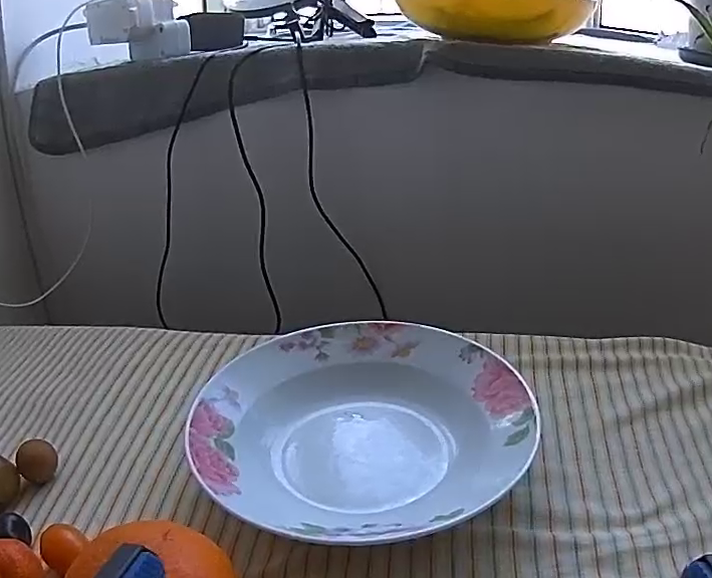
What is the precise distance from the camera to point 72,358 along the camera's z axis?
0.425 meters

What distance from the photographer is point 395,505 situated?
273mm

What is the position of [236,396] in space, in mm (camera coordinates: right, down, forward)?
(-66, 58, 331)

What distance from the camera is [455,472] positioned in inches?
11.26

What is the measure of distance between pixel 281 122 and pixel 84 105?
0.215 m

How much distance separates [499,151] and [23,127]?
0.497 m

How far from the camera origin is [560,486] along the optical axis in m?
0.284

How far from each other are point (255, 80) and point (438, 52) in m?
0.160

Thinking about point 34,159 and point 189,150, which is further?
point 34,159

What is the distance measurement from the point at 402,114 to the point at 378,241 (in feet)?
0.397

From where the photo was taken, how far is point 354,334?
375 millimetres

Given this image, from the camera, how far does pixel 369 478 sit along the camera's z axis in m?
0.294

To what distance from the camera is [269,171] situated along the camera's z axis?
21.56 inches

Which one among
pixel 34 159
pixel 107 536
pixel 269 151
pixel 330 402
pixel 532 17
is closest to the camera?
pixel 107 536

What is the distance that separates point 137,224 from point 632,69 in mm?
482

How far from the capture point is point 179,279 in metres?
0.606

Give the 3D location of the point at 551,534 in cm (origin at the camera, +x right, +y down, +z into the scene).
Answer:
(8.8, 11.0, 25.2)

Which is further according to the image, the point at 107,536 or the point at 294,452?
the point at 294,452

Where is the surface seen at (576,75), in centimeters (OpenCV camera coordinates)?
(18.1, -18.6, 47.9)

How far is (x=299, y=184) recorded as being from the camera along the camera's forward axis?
55.1cm

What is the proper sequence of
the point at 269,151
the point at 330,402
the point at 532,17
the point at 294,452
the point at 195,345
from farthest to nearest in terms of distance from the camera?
1. the point at 269,151
2. the point at 532,17
3. the point at 195,345
4. the point at 330,402
5. the point at 294,452

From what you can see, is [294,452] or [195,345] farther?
[195,345]

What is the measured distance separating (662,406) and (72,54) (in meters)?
0.683
